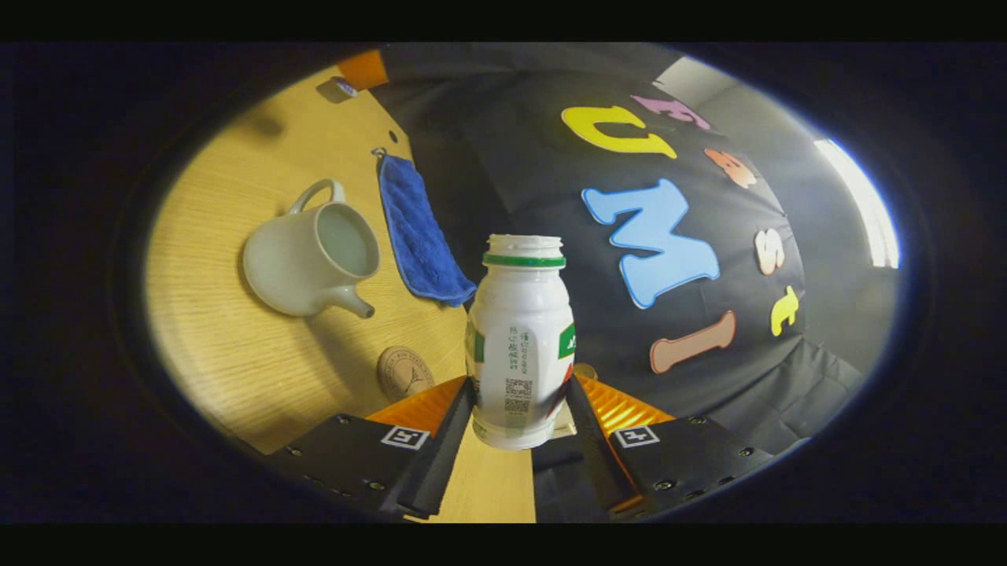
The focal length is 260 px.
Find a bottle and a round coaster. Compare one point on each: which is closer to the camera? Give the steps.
Bottle: at (519, 331), depth ≈ 10.9 cm
Round coaster: at (400, 384), depth ≈ 23.2 cm
Compare the depths: 10.9 < 23.2
Closer: bottle
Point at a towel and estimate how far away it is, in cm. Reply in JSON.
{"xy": [435, 280], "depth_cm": 39.6}
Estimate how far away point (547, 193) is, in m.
0.57
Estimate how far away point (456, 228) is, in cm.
62.2
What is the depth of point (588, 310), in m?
0.55
